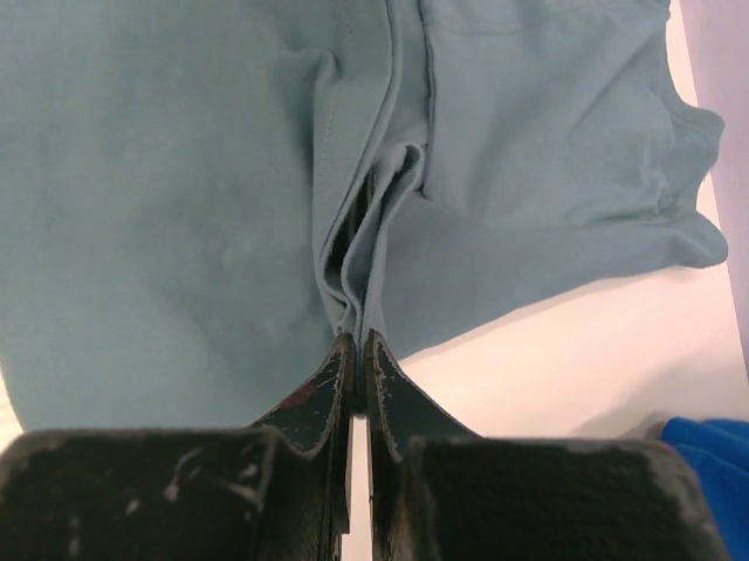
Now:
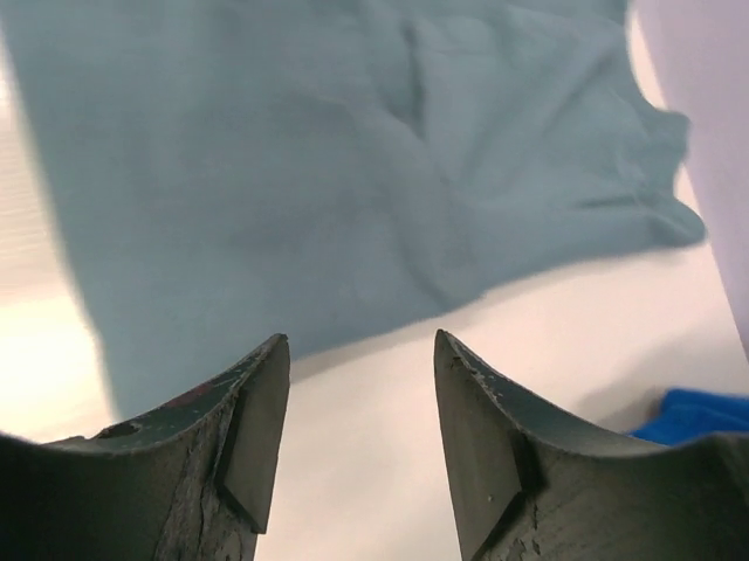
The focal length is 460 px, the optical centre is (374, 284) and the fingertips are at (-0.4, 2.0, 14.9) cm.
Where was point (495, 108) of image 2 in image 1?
[515, 104]
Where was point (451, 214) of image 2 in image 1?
[455, 232]
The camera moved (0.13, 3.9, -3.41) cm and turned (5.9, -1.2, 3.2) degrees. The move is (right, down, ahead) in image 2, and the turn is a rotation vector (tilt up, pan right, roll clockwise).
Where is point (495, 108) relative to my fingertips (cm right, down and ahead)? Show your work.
Same point in image 1: (515, 104)
Lens distortion: small
Without the rotation = (515, 104) rotated by (-5.9, 1.2, -3.2) degrees = (512, 148)
Disparity in y = 148 - 108 = 40 px
Pixels from centre = 148 - 284 = -136 px
Depth = (focal length * move down - pixels from centre * move ahead) / disparity = (460 * 3.9 - (-136) * (-3.41)) / 40 = (1794 - 463.76) / 40 = 1330.24 / 40 = 33.3 cm
Right of the camera = (x - centre x) * depth / focal length = (495 - 374) * 33.3 / 460 = 8.8 cm
Down from the camera = (y - centre y) * depth / focal length = (108 - 284) * 33.3 / 460 = -12.7 cm
From the fingertips = (right, down, depth) - fingertips = (8.8, -12.7, 33.3) - (-0.4, 2.0, 14.9) = (9.2, -14.7, 18.4) cm
Is that point where the fingertips would close? no
